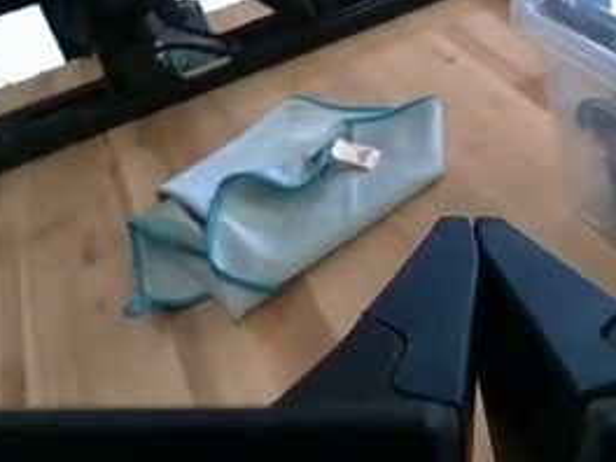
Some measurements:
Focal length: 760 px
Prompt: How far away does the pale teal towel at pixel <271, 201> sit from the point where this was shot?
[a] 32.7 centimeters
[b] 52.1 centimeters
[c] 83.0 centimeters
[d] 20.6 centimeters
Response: [b]

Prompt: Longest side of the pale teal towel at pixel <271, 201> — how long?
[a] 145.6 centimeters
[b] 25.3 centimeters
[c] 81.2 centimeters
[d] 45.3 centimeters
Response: [b]

